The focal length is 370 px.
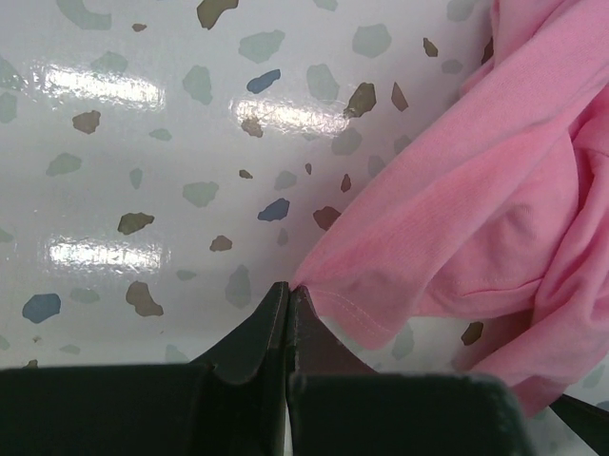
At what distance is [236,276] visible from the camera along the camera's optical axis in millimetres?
176

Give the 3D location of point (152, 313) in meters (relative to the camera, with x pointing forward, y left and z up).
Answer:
(0.169, 0.073, -0.038)

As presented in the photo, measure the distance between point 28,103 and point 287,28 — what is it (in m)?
0.109

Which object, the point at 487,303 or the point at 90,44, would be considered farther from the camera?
the point at 487,303

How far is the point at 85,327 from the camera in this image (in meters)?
0.163

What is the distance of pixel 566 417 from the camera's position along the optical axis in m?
0.220

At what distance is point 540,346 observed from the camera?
0.172 meters

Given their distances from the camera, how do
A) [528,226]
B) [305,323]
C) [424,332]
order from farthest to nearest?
[424,332] → [528,226] → [305,323]

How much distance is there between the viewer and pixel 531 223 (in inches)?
6.63

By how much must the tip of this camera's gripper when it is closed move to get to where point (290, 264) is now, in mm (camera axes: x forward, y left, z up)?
(33, 2, 8)

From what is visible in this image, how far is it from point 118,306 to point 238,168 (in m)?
0.082

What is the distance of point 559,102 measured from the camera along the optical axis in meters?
0.143

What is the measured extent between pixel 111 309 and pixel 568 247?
0.211 meters

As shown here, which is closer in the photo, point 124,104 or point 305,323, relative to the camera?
point 305,323

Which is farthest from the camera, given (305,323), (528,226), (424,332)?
(424,332)

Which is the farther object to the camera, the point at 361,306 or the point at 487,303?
the point at 487,303

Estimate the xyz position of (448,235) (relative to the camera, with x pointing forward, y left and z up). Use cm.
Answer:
(14.7, -5.5, -0.2)

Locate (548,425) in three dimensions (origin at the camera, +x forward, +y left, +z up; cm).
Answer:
(24.5, -15.9, -13.0)

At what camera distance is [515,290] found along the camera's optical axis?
0.184 meters

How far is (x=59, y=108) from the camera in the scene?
14.6 cm

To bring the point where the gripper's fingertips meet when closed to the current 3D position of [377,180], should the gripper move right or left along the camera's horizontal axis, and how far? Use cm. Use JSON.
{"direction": "right", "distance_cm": 3.4}

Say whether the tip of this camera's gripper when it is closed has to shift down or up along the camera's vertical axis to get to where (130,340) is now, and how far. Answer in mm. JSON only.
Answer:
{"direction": "down", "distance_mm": 26}

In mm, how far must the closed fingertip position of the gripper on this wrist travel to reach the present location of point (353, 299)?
32

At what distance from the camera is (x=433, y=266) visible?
150 mm

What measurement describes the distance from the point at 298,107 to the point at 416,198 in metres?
0.068

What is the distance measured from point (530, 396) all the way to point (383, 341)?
0.105 metres

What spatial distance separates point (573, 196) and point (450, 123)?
0.261 feet
